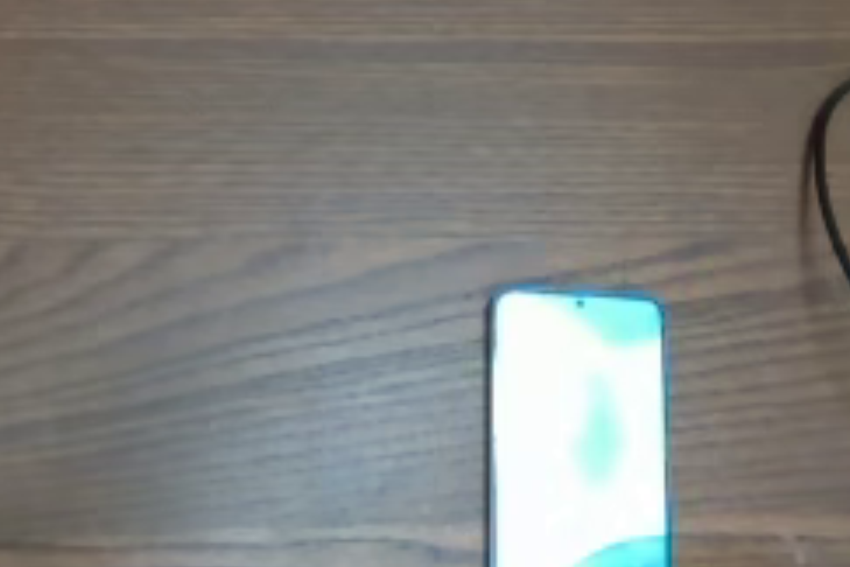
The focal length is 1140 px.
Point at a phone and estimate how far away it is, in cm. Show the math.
Pixel: (582, 386)
Edge pixels: (491, 484), (669, 484)
Apparent size = 669 − 491 = 178 px
True size ≈ 7.5 cm
Depth = focal length × true size / apparent size = 1140 × 7.5 / 178 = 48.0 cm
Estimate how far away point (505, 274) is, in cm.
48.5
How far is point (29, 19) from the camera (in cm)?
47.8
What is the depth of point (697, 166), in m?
0.51
